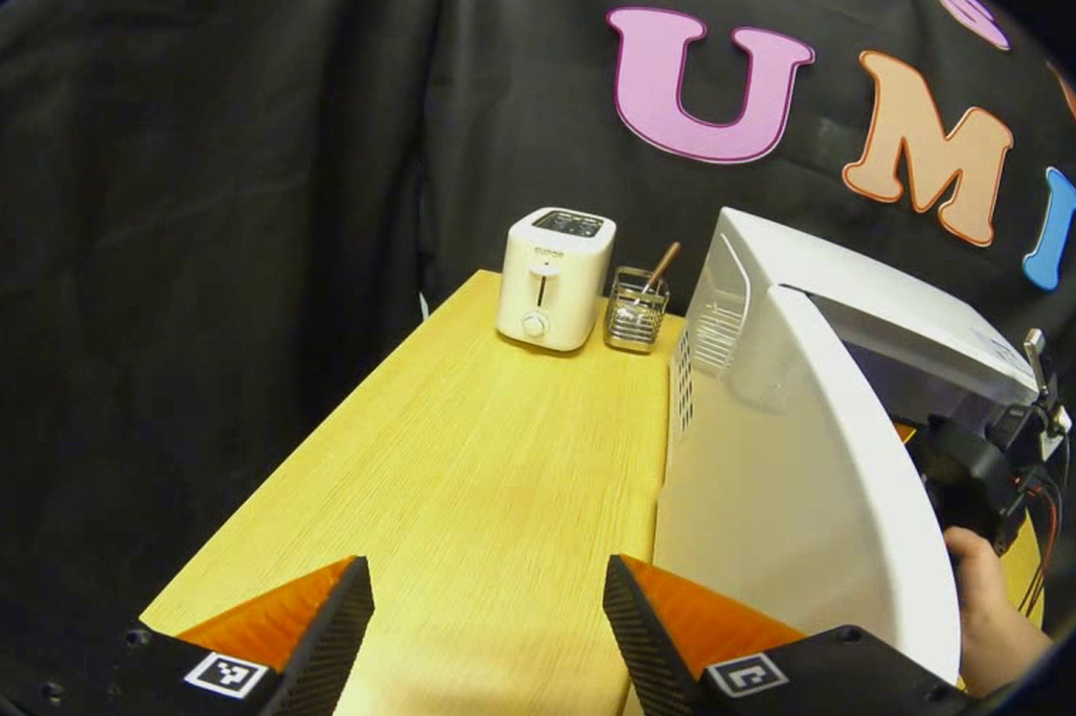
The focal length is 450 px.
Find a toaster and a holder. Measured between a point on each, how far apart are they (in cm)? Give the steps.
Toaster: at (554, 278), depth ≈ 52.5 cm
Holder: at (636, 312), depth ≈ 60.8 cm
Difference across the image ≈ 13.3 cm
Depth difference = 60.8 - 52.5 = 8.3 cm
Total distance = sqrt(difference across the image^2 + depth difference^2) = sqrt(13.3^2 + 8.3^2) = 15.7 cm
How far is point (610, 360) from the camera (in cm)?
59.1
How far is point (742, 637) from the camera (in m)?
0.079
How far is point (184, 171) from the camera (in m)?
0.323
